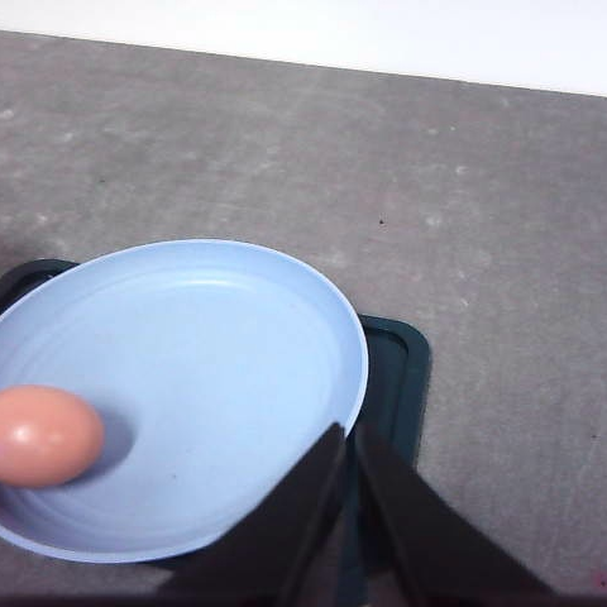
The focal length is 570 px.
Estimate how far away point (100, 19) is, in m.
0.66
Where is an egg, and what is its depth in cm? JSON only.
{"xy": [33, 436], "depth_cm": 23.8}
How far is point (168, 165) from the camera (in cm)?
47.8
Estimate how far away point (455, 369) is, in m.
0.33
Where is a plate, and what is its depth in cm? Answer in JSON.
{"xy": [213, 367], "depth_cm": 30.8}
